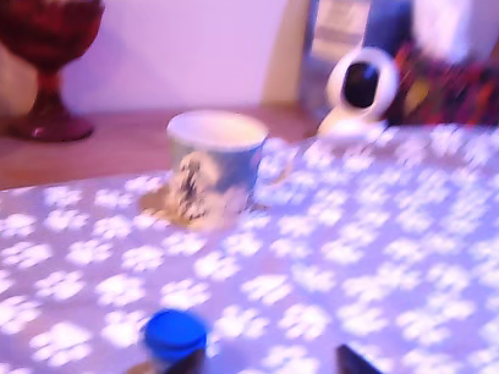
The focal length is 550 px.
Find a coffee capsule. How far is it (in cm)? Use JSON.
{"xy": [176, 333], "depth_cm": 29.1}
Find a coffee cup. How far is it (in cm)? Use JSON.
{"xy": [215, 164], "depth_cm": 43.8}
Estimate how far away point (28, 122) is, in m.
0.612
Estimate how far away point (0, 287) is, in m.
0.373
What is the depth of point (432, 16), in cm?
65.9
